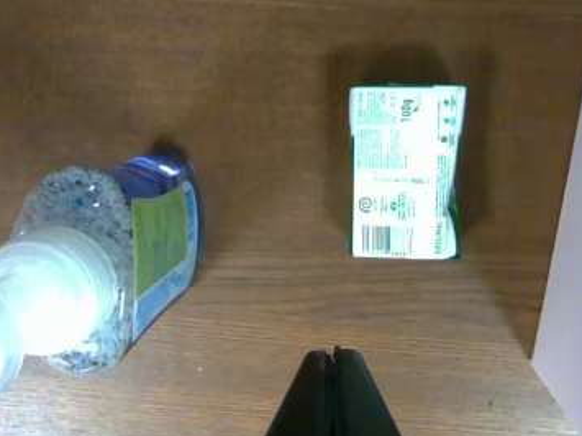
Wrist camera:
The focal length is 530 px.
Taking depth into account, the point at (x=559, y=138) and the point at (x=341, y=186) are 119 millimetres apart.
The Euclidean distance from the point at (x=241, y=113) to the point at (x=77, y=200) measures 112 millimetres.
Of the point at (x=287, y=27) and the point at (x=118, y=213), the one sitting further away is the point at (x=287, y=27).
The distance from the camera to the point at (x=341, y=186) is 290 millimetres.
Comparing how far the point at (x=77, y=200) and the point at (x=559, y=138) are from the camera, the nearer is the point at (x=77, y=200).
